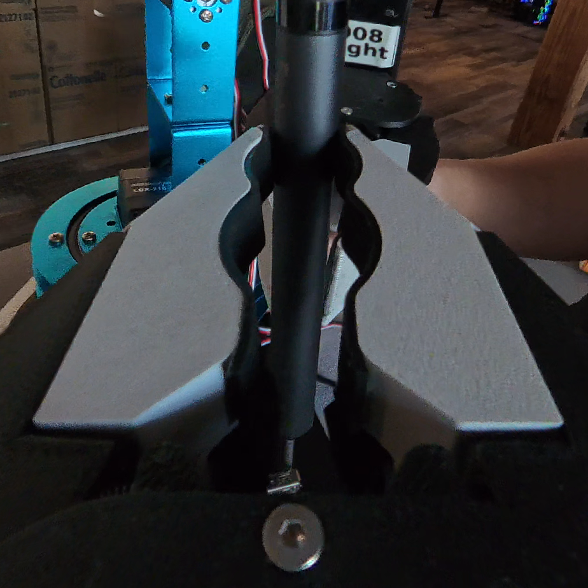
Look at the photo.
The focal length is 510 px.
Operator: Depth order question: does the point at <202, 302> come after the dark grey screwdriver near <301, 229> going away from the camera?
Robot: No
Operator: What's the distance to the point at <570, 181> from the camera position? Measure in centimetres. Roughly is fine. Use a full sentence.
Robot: Measured from the camera, the point at <570, 181> is 36 cm away.
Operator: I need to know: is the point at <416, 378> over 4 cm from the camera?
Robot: Yes
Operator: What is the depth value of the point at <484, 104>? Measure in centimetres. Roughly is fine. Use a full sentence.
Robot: In this image, the depth of the point at <484, 104> is roughly 383 cm.
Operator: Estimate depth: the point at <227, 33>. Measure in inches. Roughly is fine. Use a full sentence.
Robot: In camera coordinates, the point at <227, 33> has a depth of 7 in.
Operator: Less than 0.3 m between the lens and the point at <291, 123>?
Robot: Yes
